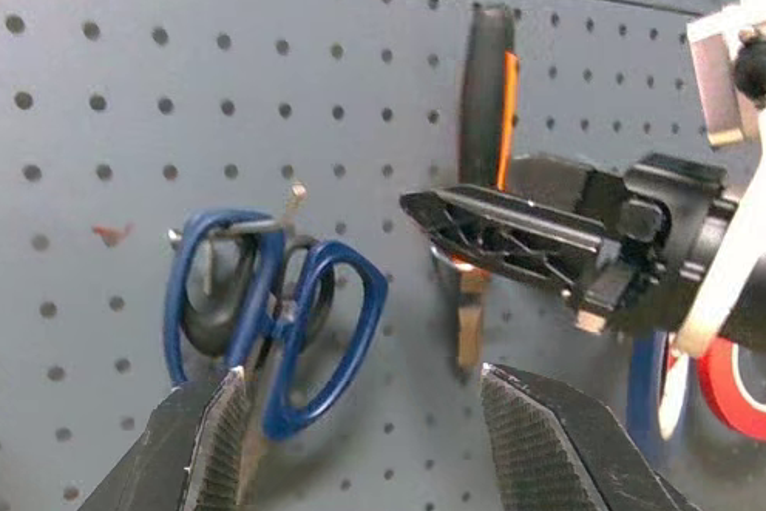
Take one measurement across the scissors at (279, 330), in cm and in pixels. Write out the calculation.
Real size ≈ 8.1 cm
Endpoints: (167, 287), (361, 362)
Apparent size = √((361 − 167)² + (362 − 287)²) = 208 px
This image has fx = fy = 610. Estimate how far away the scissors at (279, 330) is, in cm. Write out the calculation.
Distance = focal length × real size ÷ apparent size = 610 × 8.1 ÷ 208 = 23.8 cm
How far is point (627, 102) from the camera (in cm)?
33.4
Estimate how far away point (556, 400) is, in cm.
8.4
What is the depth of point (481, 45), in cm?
25.2
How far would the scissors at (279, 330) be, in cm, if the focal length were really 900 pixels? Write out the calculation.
Distance = focal length × real size ÷ apparent size = 900 × 8.1 ÷ 208 = 35.0 cm
